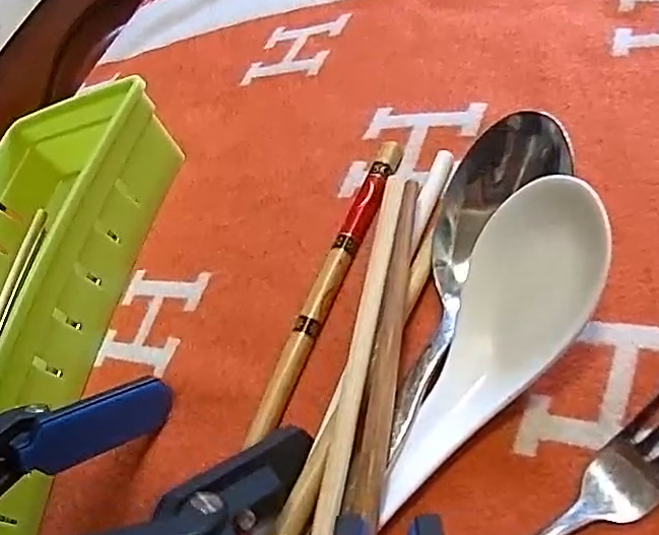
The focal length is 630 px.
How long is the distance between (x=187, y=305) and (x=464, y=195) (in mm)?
114

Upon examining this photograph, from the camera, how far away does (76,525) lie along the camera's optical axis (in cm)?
20.6

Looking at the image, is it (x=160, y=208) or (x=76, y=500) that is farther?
(x=160, y=208)

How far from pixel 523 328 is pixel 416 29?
16.2cm

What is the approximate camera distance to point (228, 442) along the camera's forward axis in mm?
192

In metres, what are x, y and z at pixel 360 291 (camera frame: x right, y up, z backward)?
(0.010, -0.008, -0.198)

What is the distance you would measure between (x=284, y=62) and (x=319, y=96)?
1.67 inches

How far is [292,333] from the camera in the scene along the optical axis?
7.72 inches

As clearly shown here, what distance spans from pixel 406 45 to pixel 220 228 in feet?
0.363

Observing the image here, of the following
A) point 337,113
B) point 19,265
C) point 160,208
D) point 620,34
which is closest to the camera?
point 620,34

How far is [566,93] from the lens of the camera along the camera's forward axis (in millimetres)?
202

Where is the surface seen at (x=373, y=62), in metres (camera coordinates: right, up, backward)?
(0.017, 0.090, -0.259)

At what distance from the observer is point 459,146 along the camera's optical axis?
21.1 cm

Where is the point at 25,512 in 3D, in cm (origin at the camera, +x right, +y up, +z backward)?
(-12.1, -9.0, -20.9)

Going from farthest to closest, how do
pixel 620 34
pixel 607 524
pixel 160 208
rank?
pixel 160 208 → pixel 620 34 → pixel 607 524

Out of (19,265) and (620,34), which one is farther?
(19,265)

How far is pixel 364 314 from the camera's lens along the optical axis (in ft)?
0.577

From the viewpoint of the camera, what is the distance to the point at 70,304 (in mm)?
233

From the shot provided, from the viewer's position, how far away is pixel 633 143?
0.587 ft

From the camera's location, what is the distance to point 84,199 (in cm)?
23.5

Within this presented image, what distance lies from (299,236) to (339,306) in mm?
37

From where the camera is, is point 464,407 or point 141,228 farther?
point 141,228

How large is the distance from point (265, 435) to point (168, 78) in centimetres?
24.2
